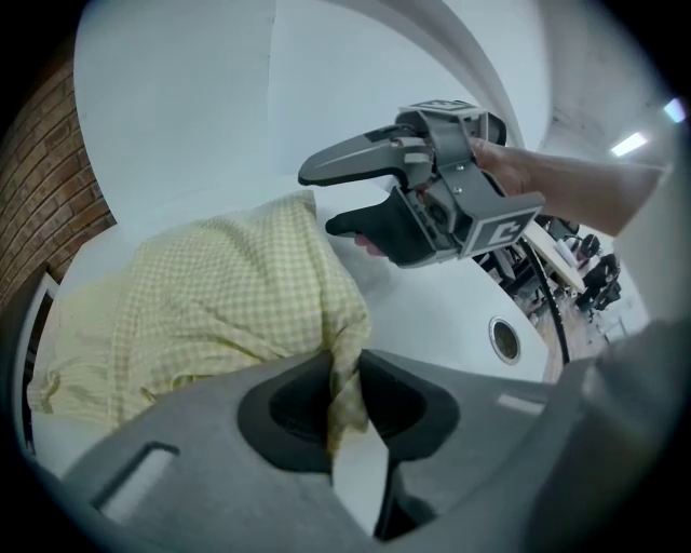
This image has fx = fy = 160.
Tell me the distance from the viewpoint to the point at (477, 307).
Answer: ~0.164m
Would the point at (450, 138) be farther from the viewpoint than the point at (433, 166)? Answer yes or no.
Answer: No
Looking at this photo, what's the depth of the point at (356, 191)?
Answer: ~0.328m
